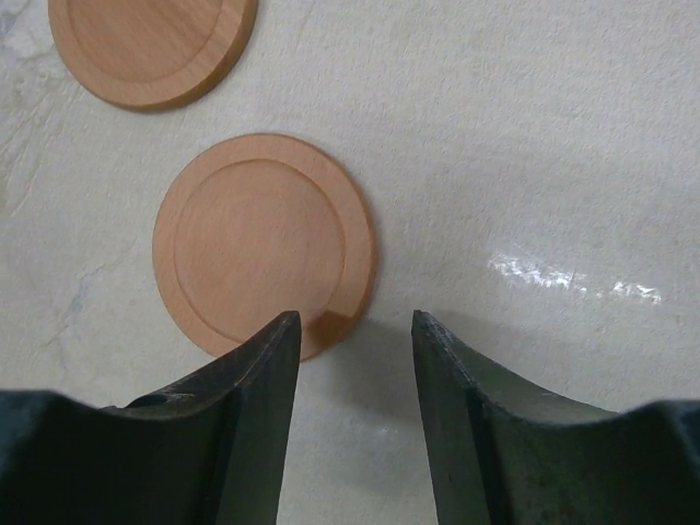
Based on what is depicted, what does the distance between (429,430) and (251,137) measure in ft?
0.398

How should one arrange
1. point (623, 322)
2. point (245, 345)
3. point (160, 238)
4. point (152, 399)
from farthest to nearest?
point (160, 238)
point (623, 322)
point (245, 345)
point (152, 399)

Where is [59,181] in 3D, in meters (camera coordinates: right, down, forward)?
(-0.131, -0.039, 0.187)

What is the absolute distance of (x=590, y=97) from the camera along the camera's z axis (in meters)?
0.146

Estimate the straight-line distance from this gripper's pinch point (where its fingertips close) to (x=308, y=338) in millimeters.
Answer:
23

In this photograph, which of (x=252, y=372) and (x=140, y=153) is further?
(x=140, y=153)

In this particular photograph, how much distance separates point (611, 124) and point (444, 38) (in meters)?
0.065

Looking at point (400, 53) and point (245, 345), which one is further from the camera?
point (400, 53)

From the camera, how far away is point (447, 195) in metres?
0.156

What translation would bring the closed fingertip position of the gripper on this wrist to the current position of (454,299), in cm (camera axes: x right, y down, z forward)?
(3.6, -0.7, 0.8)

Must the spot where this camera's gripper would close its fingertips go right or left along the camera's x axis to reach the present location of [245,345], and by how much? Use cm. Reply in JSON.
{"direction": "left", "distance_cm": 2.7}

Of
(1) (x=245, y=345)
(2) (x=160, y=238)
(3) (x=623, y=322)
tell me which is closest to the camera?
(1) (x=245, y=345)

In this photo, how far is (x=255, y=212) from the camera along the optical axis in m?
0.165

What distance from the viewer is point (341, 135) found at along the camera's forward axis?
0.533 ft

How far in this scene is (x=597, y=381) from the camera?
0.150 m

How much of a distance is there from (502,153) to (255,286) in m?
0.104

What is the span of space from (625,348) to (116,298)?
0.201 meters

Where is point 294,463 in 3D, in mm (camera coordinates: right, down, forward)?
(-26, 78, 172)

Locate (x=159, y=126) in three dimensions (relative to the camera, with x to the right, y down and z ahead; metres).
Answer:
(-0.083, -0.059, 0.177)

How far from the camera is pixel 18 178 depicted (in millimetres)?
191

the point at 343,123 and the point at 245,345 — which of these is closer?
the point at 245,345

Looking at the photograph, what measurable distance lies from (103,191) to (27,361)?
0.285ft

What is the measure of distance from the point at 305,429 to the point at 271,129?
0.390 ft

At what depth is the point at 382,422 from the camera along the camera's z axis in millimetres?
164

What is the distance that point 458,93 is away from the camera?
0.505ft

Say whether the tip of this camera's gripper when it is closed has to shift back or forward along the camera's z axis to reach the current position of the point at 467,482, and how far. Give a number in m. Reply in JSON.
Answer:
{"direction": "back", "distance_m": 0.075}

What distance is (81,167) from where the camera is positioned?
0.184 meters
